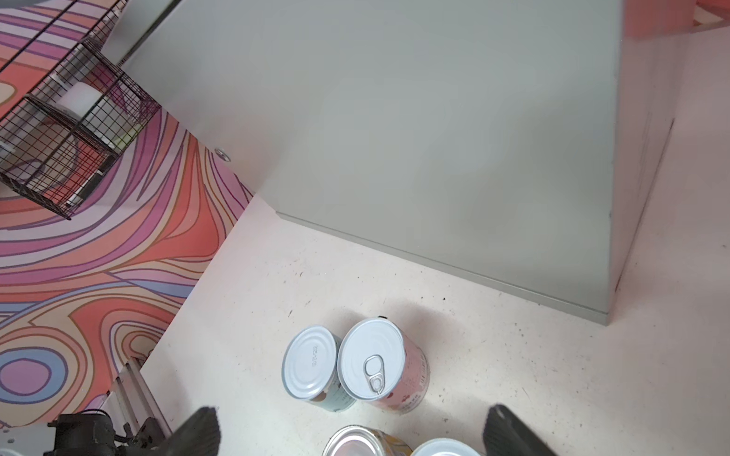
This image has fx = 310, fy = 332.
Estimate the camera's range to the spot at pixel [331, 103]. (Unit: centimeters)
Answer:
It's about 22.6 centimeters away.
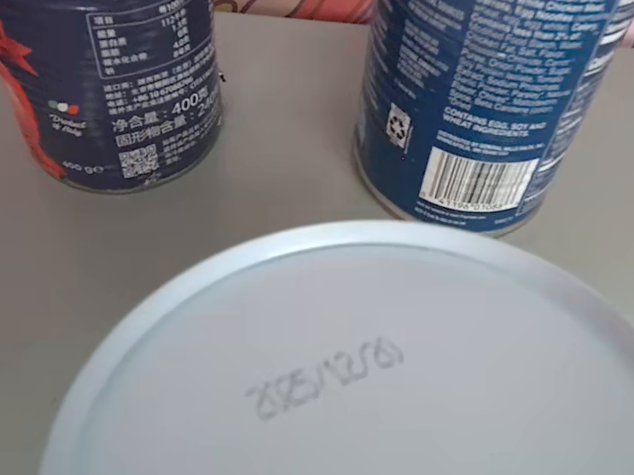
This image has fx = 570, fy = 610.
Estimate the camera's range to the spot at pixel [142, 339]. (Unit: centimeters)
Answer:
It's about 8.0 centimeters away.
